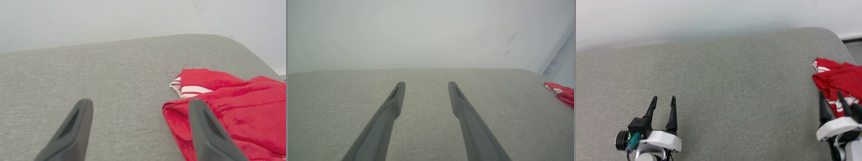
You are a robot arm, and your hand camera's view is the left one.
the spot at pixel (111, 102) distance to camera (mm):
278
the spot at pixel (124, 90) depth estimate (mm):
297
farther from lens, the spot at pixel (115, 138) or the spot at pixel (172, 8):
spot at pixel (172, 8)
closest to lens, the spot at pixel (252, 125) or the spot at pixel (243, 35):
spot at pixel (252, 125)
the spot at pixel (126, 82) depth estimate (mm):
312
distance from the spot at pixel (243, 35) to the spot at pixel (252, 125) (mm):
552
